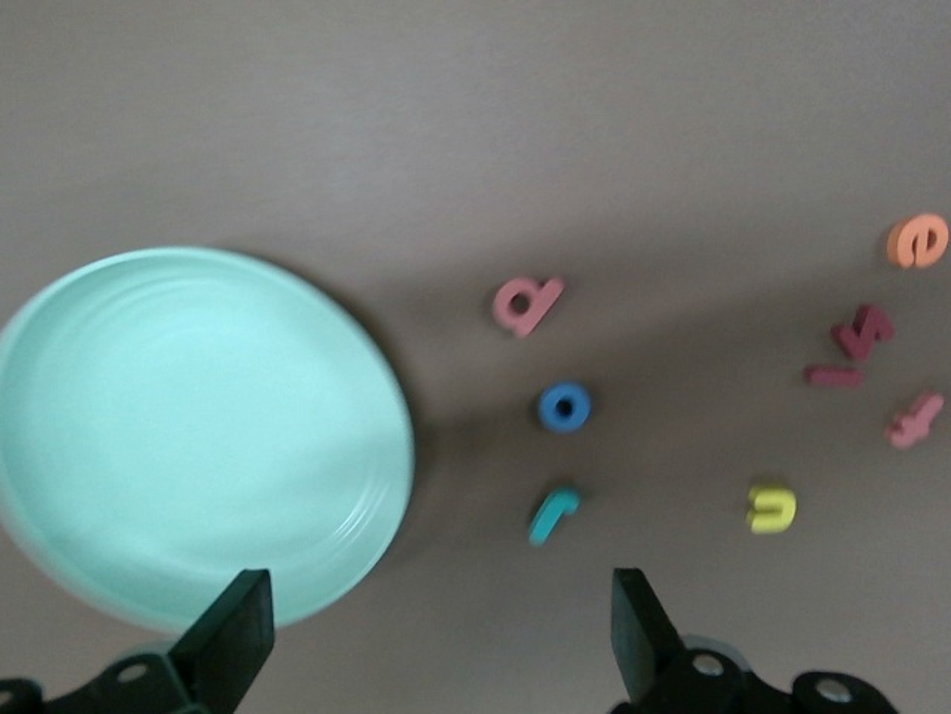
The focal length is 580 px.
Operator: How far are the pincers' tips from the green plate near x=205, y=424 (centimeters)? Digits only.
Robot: 18.1
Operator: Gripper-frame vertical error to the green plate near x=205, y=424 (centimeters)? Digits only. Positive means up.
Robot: 2.0
